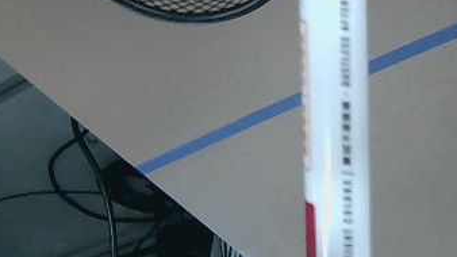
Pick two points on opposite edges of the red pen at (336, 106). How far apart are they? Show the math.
Actual size ≈ 1.3 cm
Endpoints: (303, 107), (368, 106)
Apparent size = √((368 − 303)² + (107 − 106)²) = 65 px
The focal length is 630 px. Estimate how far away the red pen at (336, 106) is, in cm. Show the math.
Depth = focal length × actual size / apparent size = 630 × 1.3 / 65 = 12.6 cm
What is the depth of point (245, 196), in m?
0.48
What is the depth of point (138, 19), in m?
0.37
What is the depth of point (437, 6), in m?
0.36
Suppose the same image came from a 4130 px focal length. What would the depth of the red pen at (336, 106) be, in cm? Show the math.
Depth = focal length × actual size / apparent size = 4130 × 1.3 / 65 = 82.6 cm
